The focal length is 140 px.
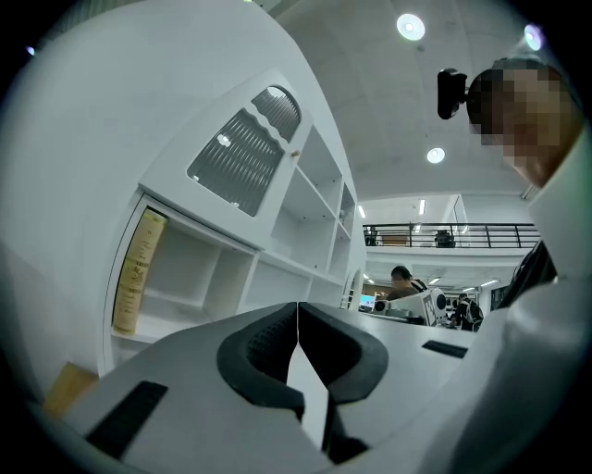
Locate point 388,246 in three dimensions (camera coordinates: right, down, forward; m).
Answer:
(2.926, 0.345, 3.971)

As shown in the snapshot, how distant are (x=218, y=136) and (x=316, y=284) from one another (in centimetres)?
100.2

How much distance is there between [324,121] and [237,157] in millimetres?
1515

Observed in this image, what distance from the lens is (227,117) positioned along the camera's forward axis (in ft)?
0.84

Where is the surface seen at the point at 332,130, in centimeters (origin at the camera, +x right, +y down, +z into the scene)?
(43.9, -127.5, 141.8)

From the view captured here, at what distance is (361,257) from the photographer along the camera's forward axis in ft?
7.05

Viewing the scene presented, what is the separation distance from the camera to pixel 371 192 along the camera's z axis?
5.14m

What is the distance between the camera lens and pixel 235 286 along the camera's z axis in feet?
1.13

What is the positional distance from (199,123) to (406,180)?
601.6 centimetres

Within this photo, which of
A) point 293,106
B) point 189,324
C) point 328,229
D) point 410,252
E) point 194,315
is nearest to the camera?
point 189,324

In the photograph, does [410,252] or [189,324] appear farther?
[410,252]

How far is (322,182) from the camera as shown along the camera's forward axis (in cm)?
93.2

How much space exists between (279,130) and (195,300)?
0.66 m

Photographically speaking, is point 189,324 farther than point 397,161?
No

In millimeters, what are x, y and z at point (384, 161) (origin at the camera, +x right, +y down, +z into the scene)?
(3071, -2590, 4052)

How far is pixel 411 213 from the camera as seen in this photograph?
5109 millimetres

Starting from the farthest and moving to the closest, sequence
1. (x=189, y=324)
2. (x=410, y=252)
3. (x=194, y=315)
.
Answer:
(x=410, y=252) > (x=194, y=315) > (x=189, y=324)

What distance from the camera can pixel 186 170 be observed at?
208 mm

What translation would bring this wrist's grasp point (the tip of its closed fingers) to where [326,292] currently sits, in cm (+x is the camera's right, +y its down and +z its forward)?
(20.3, 34.1, 81.8)

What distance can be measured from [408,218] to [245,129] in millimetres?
7250

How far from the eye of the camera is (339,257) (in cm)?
95.2

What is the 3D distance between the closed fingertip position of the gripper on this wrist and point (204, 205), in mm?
253

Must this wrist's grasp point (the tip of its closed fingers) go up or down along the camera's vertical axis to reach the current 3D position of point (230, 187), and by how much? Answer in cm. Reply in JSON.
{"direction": "up", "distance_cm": 16.1}

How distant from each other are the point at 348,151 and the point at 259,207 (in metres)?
5.34

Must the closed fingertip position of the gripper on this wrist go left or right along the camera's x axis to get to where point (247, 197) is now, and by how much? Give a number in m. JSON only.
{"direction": "left", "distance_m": 0.124}

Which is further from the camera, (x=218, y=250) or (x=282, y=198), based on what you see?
(x=218, y=250)

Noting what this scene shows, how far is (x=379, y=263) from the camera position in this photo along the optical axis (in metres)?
4.17
